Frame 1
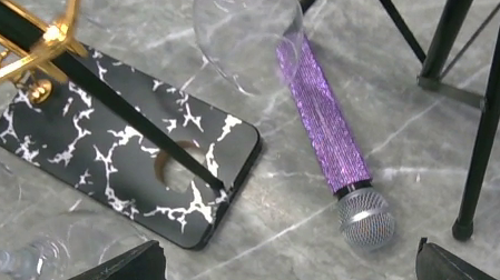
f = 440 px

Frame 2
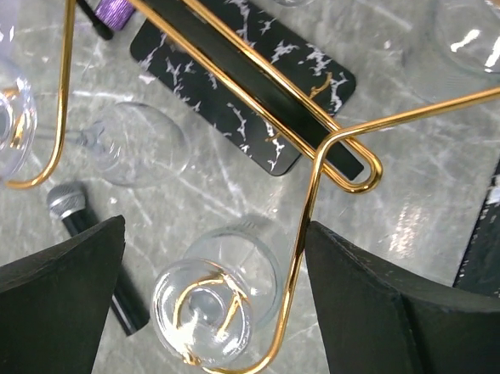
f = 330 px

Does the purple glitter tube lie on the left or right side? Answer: left
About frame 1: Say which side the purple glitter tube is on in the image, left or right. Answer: right
